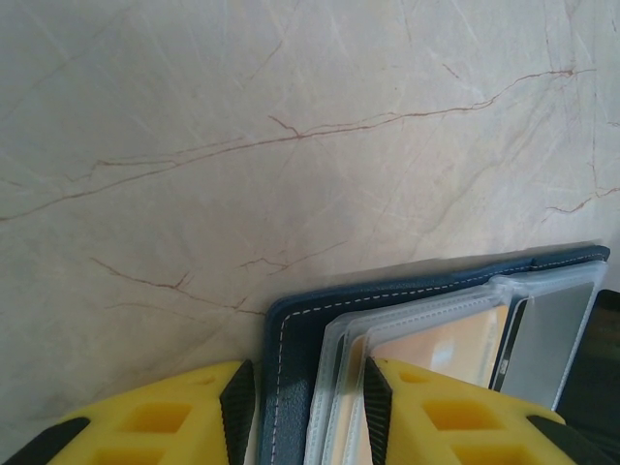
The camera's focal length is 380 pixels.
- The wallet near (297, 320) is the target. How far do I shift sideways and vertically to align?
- 2 millimeters left, 15 millimeters up.
